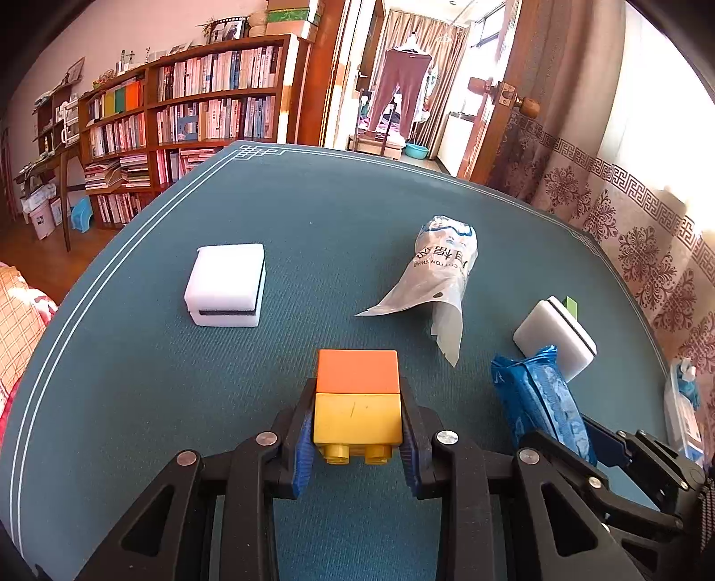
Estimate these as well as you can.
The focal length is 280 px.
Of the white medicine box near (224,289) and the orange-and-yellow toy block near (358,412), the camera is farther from the white medicine box.
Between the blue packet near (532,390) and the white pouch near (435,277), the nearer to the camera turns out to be the blue packet.
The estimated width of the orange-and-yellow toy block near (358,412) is 3.1 cm.
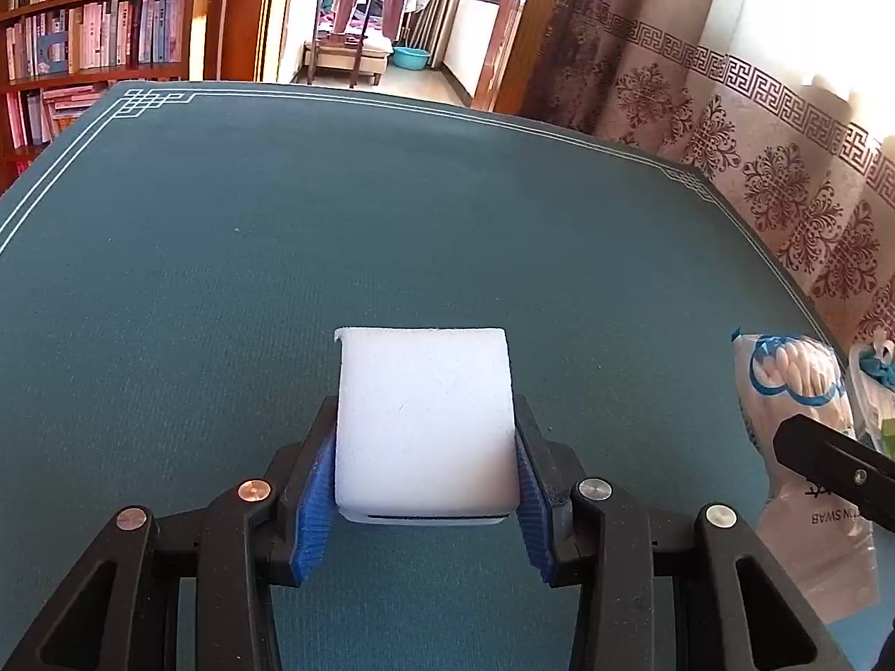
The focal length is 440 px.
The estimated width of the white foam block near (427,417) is 4.3 cm.
